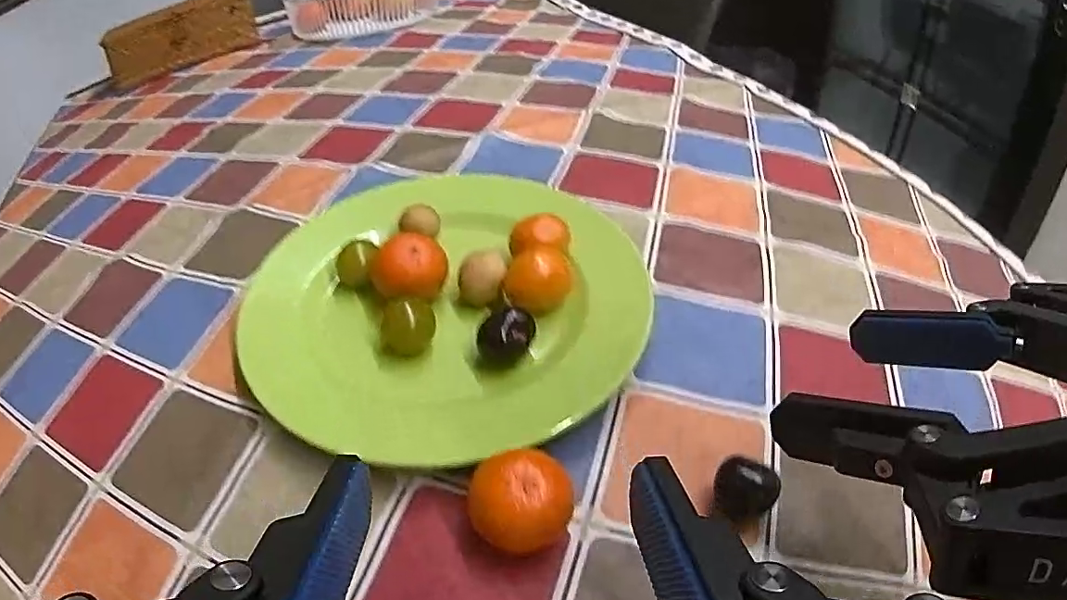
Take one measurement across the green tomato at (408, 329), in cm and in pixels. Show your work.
Real size ≈ 2.8 cm
Opposite edges: (408, 298), (408, 356)
Size in the image = 356 − 298 = 58 px
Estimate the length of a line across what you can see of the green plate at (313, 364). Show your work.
Real size ≈ 21.7 cm
Opposite edges: (236, 341), (652, 303)
Size in the image = √((652 − 236)² + (341 − 303)²) = 418 px
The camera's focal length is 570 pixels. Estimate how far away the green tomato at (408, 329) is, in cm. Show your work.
Depth = focal length × real size / size in the image = 570 × 2.8 / 58 = 27.5 cm
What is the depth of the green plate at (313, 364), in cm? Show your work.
Depth = focal length × real size / size in the image = 570 × 21.7 / 418 = 29.6 cm
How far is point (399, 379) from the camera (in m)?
0.275
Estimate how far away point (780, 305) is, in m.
0.311
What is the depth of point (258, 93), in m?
0.599
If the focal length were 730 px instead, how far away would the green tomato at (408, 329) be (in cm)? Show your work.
Depth = focal length × real size / size in the image = 730 × 2.8 / 58 = 35.2 cm
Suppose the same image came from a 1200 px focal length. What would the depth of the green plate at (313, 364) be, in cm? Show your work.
Depth = focal length × real size / size in the image = 1200 × 21.7 / 418 = 62.3 cm
